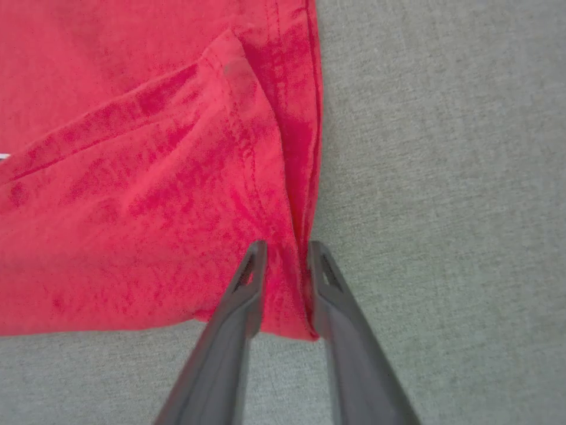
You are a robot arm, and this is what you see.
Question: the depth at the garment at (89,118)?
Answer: about 126 millimeters

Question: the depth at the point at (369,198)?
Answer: about 119 millimeters

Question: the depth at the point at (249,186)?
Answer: about 112 millimeters

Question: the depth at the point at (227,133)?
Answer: about 112 millimeters

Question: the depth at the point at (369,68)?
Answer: about 123 millimeters

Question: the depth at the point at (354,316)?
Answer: about 68 millimeters

